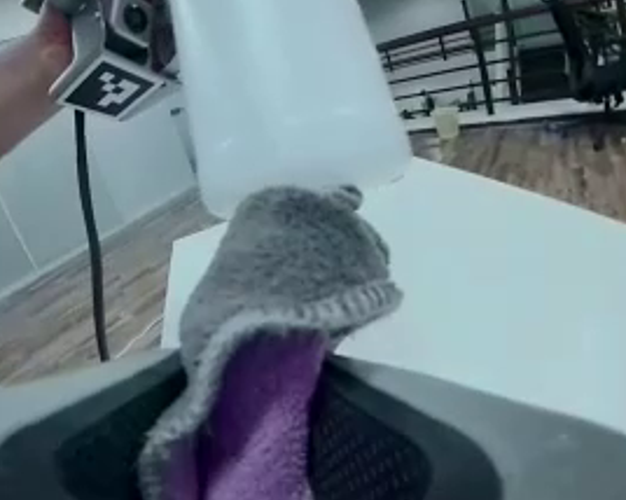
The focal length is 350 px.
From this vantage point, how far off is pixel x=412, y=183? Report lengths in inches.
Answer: I'd say 27.4in.
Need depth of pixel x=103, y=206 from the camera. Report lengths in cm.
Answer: Approximately 337.8cm.
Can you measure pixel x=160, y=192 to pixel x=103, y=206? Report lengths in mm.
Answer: ~729mm
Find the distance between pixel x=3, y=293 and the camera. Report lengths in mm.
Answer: 2627mm from the camera.
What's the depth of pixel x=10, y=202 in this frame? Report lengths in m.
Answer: Pixel x=10, y=202 sits about 2.575m away.
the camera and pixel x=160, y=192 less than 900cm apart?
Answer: Yes.
